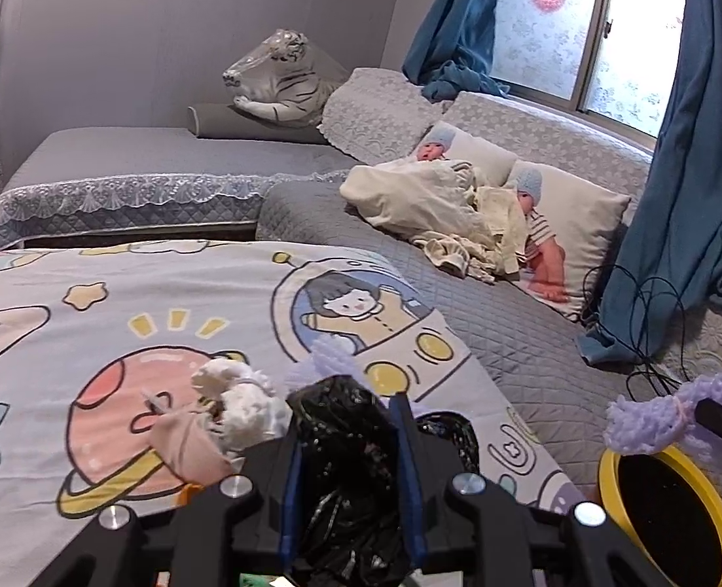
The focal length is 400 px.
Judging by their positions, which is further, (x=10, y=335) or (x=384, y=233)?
(x=384, y=233)

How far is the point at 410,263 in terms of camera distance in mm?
940

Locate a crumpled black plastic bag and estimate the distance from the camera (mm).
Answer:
(348, 486), 92 mm

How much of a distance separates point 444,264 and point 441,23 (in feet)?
4.385

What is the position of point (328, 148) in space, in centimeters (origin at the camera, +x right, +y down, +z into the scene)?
(-16.3, -75.7, 199.6)

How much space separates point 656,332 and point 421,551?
1.083 meters

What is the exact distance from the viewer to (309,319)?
0.434 m

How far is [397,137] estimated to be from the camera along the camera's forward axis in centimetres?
165.7

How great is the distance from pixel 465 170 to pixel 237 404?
1029 mm

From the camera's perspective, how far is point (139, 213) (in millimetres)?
1108

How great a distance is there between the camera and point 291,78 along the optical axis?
187.1cm

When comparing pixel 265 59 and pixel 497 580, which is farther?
pixel 265 59

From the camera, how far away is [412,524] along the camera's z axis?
0.066 meters

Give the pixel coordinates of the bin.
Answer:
[669, 527]

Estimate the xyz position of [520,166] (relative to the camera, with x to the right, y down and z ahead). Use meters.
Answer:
(0.492, -0.394, 1.130)

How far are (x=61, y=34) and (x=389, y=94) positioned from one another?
1700mm

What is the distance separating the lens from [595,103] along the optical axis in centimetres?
143.1

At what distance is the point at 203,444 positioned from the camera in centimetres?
23.5

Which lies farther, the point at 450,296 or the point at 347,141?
the point at 347,141
